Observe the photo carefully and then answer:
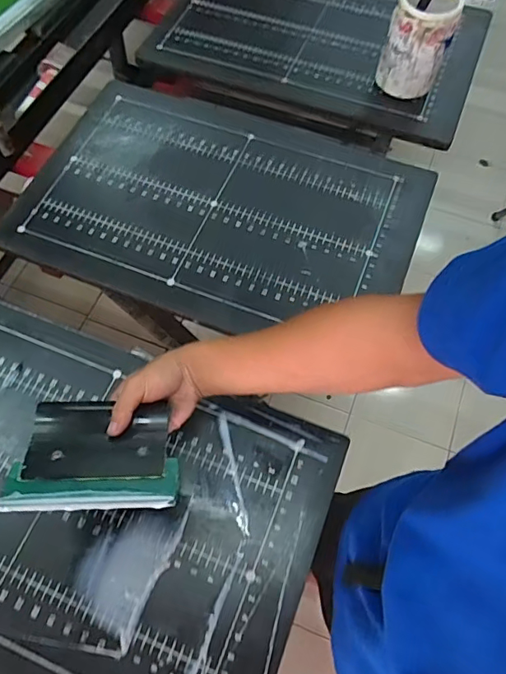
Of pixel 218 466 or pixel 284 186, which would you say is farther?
pixel 284 186

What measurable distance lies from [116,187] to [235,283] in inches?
10.79

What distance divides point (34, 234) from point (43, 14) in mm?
572

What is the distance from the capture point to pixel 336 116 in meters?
0.97

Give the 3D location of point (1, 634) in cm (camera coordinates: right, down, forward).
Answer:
(-26.8, 31.7, 49.1)

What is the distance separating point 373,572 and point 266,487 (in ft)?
0.50

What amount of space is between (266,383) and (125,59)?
2071 mm

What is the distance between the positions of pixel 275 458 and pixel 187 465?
0.11 meters

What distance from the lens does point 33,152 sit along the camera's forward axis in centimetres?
86.5

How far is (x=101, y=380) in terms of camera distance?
0.64 metres

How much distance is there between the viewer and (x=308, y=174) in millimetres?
850

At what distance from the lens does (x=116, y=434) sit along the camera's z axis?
1.641 feet

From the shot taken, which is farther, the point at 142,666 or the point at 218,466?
the point at 218,466

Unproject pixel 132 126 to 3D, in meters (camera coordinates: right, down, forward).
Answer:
(-0.214, -0.365, 0.887)

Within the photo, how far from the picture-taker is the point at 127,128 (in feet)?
2.90

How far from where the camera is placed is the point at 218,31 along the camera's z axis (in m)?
1.06

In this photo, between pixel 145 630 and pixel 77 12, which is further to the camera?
pixel 77 12

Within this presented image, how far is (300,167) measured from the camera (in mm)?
856

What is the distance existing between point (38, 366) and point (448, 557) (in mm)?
529

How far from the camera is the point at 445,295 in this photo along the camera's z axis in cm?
39.1

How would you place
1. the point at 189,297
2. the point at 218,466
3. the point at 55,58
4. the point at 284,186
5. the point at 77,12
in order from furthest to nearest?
the point at 77,12
the point at 55,58
the point at 284,186
the point at 189,297
the point at 218,466

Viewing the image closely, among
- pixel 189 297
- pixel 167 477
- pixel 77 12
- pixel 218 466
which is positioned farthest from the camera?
pixel 77 12

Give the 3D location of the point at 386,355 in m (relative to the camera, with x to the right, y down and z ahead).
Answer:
(0.115, 0.019, 0.449)
